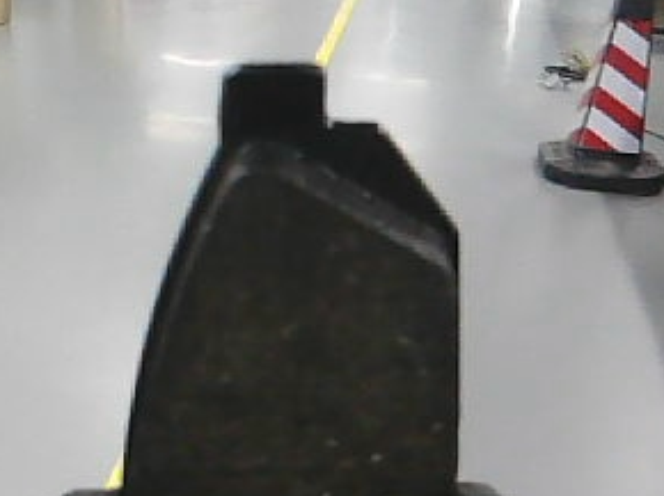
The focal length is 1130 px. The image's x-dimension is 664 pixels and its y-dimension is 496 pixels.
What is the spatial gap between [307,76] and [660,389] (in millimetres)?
2384

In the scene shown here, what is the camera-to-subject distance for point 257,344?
11.7cm

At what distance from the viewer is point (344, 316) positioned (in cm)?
11.8

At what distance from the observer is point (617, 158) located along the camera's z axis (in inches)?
141.11

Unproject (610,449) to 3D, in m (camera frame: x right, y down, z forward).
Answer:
(0.521, 0.381, 2.148)

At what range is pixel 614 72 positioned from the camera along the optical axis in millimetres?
3512

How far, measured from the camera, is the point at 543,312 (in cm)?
269.3

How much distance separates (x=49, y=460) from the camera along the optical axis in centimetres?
188.0

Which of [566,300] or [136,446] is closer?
[136,446]

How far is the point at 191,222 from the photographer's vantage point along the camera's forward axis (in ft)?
0.40

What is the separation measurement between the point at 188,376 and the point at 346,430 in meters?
0.02

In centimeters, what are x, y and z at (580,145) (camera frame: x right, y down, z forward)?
(77.2, -32.0, 359.5)

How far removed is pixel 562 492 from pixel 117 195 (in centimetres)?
159.0

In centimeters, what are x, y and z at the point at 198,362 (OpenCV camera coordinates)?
(-1.4, 1.2, 11.6)

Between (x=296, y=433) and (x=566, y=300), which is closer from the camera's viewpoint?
(x=296, y=433)

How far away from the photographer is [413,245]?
0.12 m

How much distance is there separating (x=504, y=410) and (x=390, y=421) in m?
2.17

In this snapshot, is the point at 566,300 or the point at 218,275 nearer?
the point at 218,275

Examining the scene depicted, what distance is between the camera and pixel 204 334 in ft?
0.38

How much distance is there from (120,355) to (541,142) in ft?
7.01

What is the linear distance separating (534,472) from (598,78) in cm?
180.2
